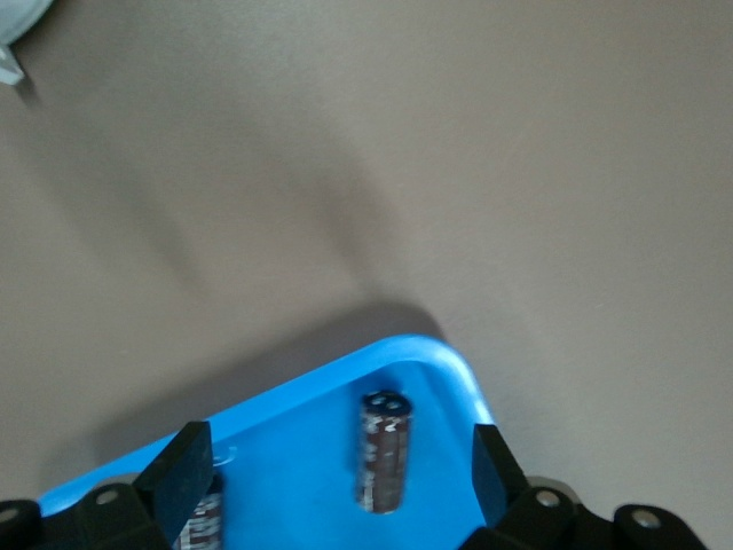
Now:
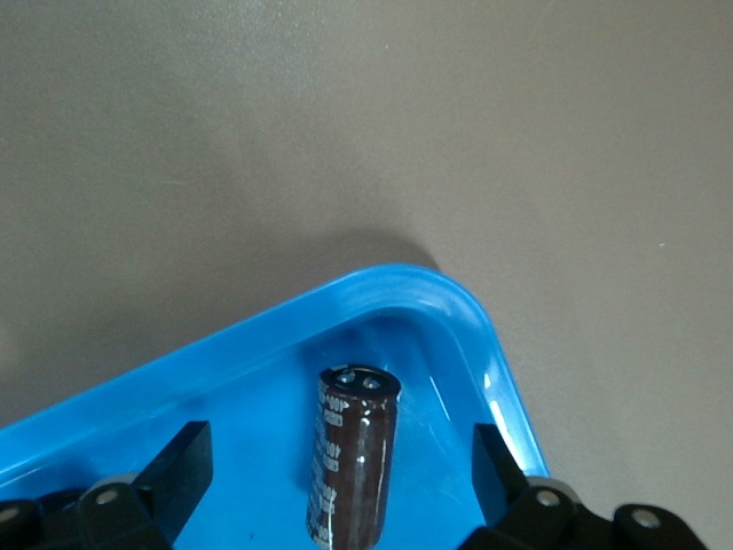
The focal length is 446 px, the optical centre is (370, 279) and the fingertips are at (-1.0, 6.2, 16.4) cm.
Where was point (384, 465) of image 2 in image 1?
[404, 457]
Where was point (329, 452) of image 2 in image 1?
[367, 450]
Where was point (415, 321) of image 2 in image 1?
[422, 367]
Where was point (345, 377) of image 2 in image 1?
[377, 400]
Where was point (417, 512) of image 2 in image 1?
[429, 487]
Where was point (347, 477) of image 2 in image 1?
[380, 465]
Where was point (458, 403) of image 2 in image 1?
[454, 418]
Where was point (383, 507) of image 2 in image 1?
[404, 482]
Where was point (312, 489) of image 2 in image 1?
[356, 472]
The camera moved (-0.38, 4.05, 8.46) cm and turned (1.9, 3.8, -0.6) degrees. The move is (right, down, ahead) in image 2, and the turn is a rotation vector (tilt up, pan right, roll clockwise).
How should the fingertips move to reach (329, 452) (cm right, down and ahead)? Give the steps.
In image 1: (367, 450)
Lens distortion: small, but there's too little parallax to triangulate reliably
Depth by eye ≈ 14.6 cm
Right of the camera = (x - centre x) · depth / focal length = (329 - 370) · 14.6 / 446 = -1.3 cm
Down from the camera = (y - centre y) · depth / focal length = (452 - 279) · 14.6 / 446 = 5.7 cm
From the fingertips = (right, down, depth) - fingertips = (-1.3, 5.7, 14.6) - (-1.0, 6.2, 16.4) = (-0.3, -0.5, -1.8) cm
Between the fingers? yes
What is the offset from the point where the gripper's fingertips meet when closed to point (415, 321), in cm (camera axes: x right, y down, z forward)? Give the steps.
In image 1: (422, 367)
Lens distortion: small
With the camera's turn undone = (422, 367) rotated by (-1.9, -3.8, 0.6) degrees = (391, 382)
Disparity in y = 382 - 321 = 61 px
Pixels from centre = 382 - 279 = 103 px
Depth = (focal length · move down - pixels from centre · move ahead) / disparity = (446 · 4.05 - 103 · 8.46) / 61 = (1806.3 - 871.38) / 61 = 934.92 / 61 = 15.3 cm
Right of the camera = (x - centre x) · depth / focal length = (415 - 370) · 15.3 / 446 = 1.5 cm
Down from the camera = (y - centre y) · depth / focal length = (321 - 279) · 15.3 / 446 = 1.4 cm
From the fingertips = (right, down, depth) - fingertips = (1.5, 1.4, 15.3) - (-1.0, 6.2, 16.4) = (2.5, -4.8, -1.1) cm
Between the fingers? no
